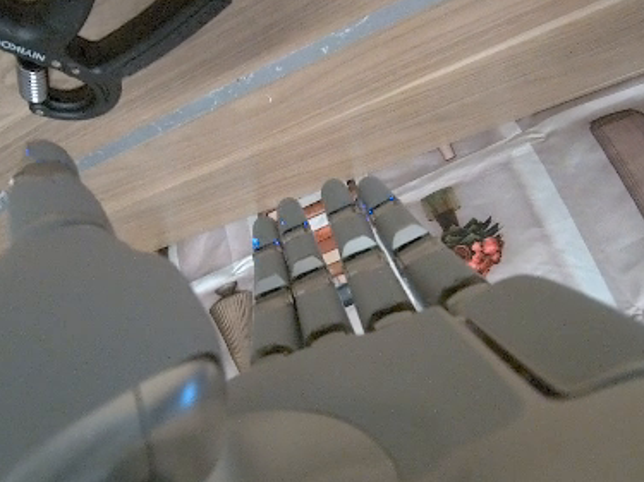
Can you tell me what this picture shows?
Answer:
A grey robotic hand reaches out near a wood-grain surface with a grey strip, with a black spring-loaded hand exerciser at the top left and a pale sheet printed with plants and vases beyond.
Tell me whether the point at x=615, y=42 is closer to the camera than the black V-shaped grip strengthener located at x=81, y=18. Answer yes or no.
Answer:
no
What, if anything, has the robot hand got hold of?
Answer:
Nothing
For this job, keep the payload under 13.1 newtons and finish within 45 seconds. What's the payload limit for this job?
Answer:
13.1 newtons
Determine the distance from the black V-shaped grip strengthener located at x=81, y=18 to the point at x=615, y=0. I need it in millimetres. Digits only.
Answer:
399
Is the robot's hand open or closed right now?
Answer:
The hand is open, with its fingers stretched out.
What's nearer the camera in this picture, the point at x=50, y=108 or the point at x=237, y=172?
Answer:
point at x=50, y=108
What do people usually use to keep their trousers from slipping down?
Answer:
A belt
